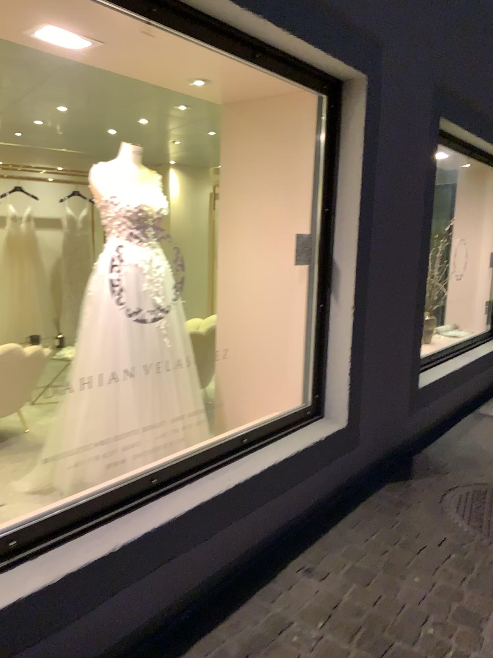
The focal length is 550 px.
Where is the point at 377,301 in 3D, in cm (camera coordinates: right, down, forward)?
(72, -11, 298)

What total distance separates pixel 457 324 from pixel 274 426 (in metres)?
2.41

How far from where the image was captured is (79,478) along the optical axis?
8.89 ft

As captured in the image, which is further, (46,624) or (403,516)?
(403,516)

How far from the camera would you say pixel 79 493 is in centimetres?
180

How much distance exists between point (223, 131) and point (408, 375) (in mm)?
1844

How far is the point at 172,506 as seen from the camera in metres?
1.90

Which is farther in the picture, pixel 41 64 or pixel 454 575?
pixel 41 64

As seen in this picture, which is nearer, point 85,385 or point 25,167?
point 85,385

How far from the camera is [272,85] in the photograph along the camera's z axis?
8.52ft

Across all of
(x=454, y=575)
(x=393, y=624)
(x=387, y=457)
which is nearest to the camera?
(x=393, y=624)

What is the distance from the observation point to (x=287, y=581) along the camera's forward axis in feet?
6.88

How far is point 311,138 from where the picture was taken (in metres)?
2.70

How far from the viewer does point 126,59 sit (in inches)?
87.3

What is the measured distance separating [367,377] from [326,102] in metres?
1.42

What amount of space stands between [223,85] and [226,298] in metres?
1.13

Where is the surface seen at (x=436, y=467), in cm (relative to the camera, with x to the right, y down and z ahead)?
(110, 84, 316)

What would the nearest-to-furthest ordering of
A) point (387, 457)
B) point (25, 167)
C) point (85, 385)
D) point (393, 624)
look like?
point (393, 624), point (85, 385), point (387, 457), point (25, 167)

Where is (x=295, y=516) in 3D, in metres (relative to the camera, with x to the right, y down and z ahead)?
(0.23, 0.88, 2.49)

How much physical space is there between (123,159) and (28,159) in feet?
8.25

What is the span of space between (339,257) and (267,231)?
0.42 meters

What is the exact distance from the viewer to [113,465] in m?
2.67

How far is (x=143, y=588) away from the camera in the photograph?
1.77m
